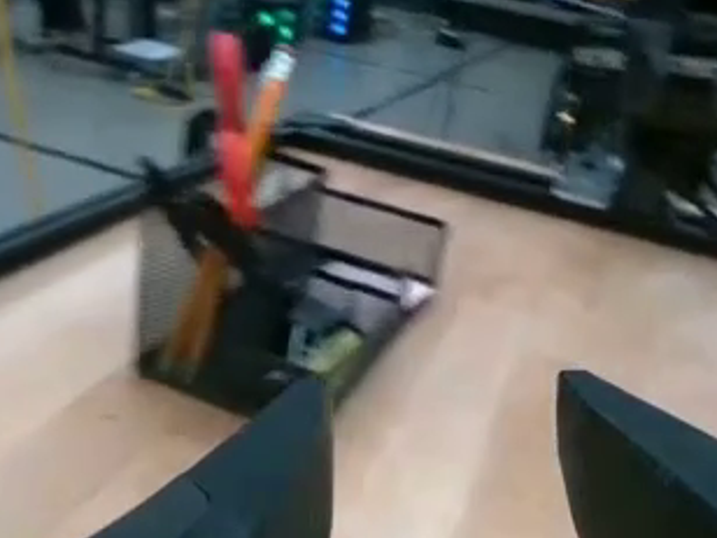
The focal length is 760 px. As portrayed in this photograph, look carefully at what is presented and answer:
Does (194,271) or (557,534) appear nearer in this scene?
(557,534)

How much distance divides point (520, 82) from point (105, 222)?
133.06 inches

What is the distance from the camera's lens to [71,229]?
0.506 m

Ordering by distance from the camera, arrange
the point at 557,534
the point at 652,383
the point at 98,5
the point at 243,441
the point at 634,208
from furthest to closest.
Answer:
the point at 98,5 > the point at 634,208 > the point at 652,383 > the point at 557,534 > the point at 243,441

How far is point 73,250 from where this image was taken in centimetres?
50.1

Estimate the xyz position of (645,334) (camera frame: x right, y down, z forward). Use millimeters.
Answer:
(197, 45, 513)

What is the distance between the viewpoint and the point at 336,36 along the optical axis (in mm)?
4310

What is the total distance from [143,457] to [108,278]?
0.568 feet

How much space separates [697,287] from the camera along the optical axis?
23.87 inches

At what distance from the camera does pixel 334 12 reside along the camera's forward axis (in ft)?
13.917

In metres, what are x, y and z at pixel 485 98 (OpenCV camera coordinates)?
(0.627, -0.841, 3.718)

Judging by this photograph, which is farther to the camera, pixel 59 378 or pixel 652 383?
pixel 652 383

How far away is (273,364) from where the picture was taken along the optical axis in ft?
1.195

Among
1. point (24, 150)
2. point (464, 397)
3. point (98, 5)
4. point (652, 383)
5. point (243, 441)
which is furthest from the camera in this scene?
point (98, 5)

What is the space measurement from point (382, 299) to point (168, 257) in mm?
128

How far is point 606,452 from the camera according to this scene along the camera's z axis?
0.088 meters

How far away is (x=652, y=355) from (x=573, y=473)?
427mm

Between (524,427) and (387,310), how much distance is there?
9.8 centimetres

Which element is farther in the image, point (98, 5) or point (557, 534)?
point (98, 5)

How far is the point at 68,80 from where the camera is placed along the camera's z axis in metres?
3.618

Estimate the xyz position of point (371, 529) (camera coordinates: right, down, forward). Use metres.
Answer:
(0.005, 0.108, 0.314)

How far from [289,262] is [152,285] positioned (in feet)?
0.257

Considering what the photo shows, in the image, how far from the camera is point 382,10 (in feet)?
14.468
